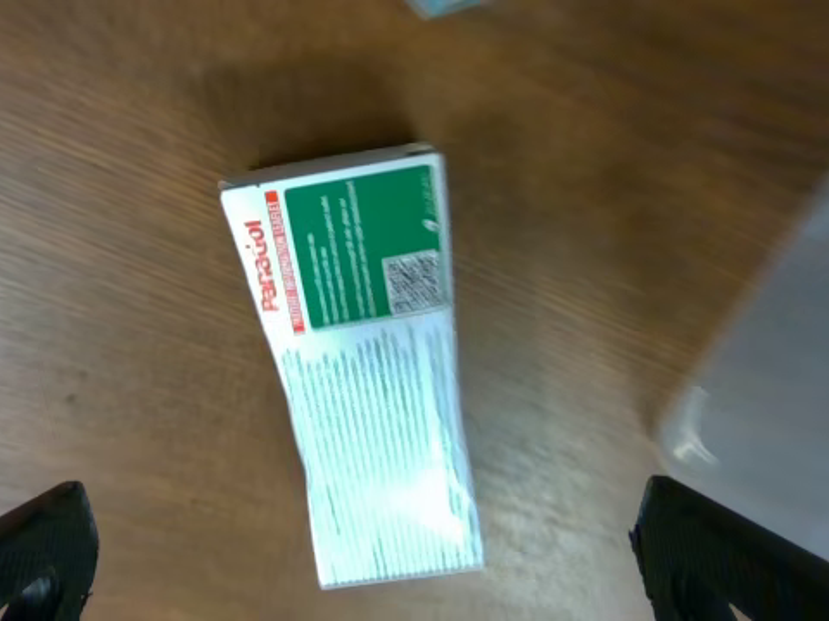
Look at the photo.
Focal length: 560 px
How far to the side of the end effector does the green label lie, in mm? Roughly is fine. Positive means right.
-1
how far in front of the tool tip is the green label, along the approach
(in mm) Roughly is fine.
55
